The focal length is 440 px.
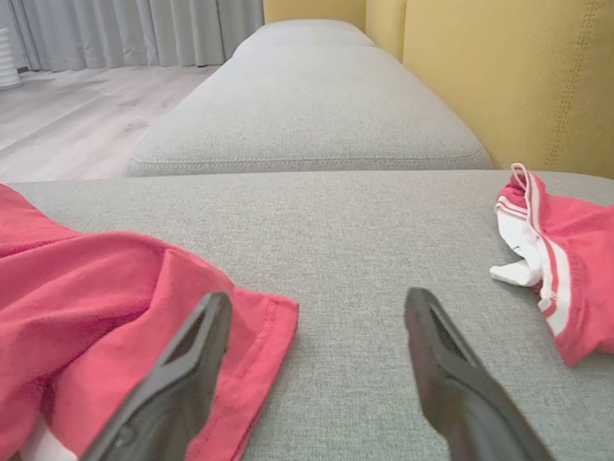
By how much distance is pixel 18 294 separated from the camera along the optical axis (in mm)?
193

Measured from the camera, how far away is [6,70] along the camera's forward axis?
3.03 m

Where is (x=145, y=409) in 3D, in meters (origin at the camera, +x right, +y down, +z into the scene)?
(-0.028, 0.031, 0.074)

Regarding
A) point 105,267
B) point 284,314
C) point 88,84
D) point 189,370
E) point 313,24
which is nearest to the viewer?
point 189,370

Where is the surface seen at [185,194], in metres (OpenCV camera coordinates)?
(-0.107, -0.031, 0.393)

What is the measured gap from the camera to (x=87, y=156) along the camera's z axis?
1.73 m

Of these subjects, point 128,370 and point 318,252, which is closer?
point 128,370

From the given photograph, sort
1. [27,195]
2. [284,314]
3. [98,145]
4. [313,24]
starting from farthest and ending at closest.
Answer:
[313,24] > [98,145] > [27,195] > [284,314]

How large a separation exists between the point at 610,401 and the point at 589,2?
1.664 feet

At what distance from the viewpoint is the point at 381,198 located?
1.259ft

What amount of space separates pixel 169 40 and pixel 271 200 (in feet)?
12.22

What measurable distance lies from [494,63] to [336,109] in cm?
26.7

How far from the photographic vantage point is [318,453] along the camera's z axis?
175 millimetres

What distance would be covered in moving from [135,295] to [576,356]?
0.21 m

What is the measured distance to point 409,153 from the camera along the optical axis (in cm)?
63.0

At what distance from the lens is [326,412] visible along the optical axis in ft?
0.63

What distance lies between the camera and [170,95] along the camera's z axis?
2672mm

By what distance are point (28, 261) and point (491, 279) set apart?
0.25 metres

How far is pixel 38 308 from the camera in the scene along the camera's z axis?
7.16 inches

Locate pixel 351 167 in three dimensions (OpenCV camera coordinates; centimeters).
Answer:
(6.4, -8.8, 62.8)

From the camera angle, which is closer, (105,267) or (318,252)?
(105,267)

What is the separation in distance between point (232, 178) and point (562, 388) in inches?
13.11

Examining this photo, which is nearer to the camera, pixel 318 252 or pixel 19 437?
pixel 19 437
